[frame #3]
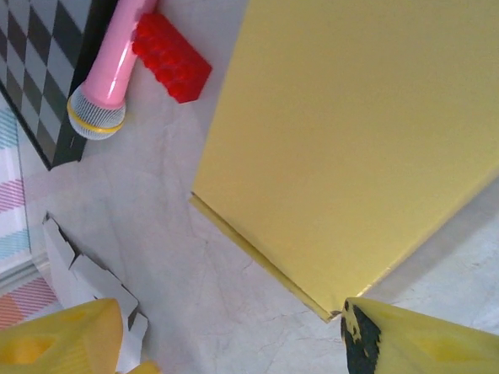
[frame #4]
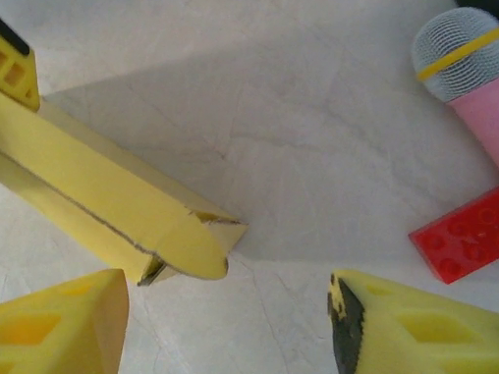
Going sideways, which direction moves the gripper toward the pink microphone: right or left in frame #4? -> right
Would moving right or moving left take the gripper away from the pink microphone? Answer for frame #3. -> right
